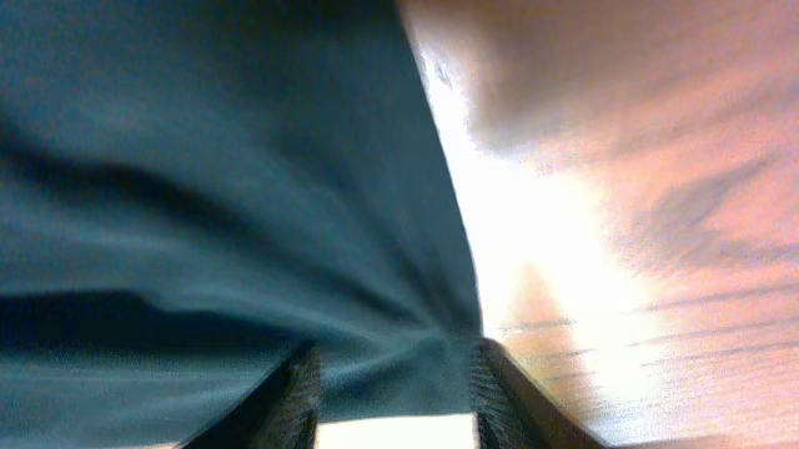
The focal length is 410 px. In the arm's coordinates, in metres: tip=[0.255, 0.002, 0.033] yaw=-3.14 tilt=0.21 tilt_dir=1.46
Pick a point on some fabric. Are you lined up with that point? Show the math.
Fabric: at (231, 226)
Spot straight below the gripper: (399, 251)
Error right in the picture ≈ -0.052 m
Error up in the picture ≈ 0.009 m
Picture right, in the arm's axes = (cos(yaw), sin(yaw)) = (cos(-3.14), sin(-3.14)) = (-1.000, -0.002)
Picture up, in the arm's axes = (-sin(yaw), cos(yaw)) = (0.002, -1.000)
Move = error right × picture right + error up × picture up = -0.052 × (-1.000, -0.002) + 0.009 × (0.002, -1.000) = (0.052, -0.009) m
Target = tip + move = (0.255, 0.002) + (0.052, -0.009) = (0.307, -0.007) m
Length of the move = √(0.052² + (-0.009)²) = 0.053 m
Lined up (within 0.02 m)? 0.053 ≥ 0.02, so no
